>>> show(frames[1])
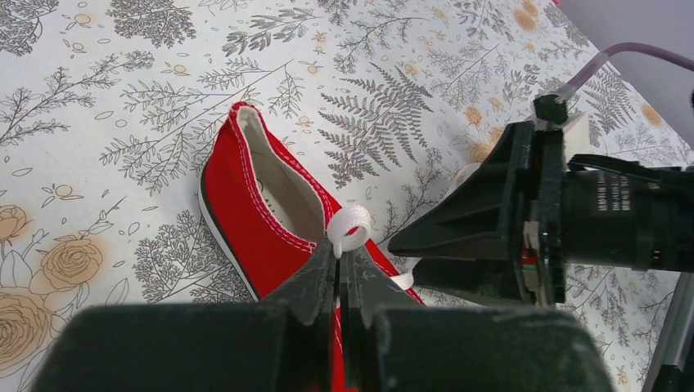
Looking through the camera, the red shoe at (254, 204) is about 18.0cm away.
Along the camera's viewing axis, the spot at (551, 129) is 22.6cm out.
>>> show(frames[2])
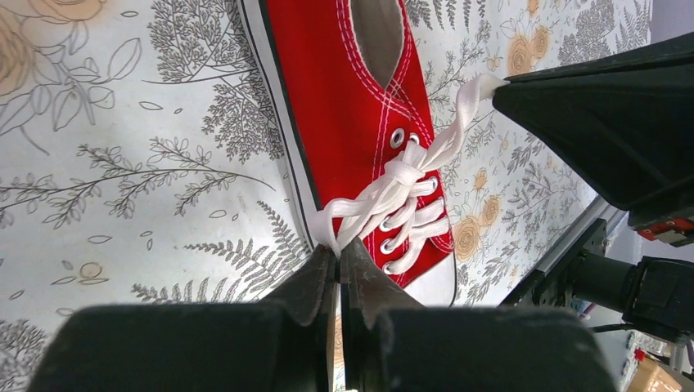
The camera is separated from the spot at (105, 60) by 14.3cm.
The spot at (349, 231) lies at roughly 13.9cm from the camera.
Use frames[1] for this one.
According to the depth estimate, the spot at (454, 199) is 23.2cm from the camera.
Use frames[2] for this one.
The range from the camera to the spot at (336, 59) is 15.8cm.
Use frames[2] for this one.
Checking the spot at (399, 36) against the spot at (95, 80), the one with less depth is the spot at (95, 80).
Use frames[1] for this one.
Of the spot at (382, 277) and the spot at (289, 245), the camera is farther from the spot at (289, 245).
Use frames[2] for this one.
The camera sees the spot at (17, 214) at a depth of 13.5cm.
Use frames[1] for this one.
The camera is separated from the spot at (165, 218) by 21.8cm.
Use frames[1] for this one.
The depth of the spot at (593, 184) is 19.5cm.
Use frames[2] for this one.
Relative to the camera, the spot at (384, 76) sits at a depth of 16.7cm.
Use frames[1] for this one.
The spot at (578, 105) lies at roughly 45.4cm from the camera.
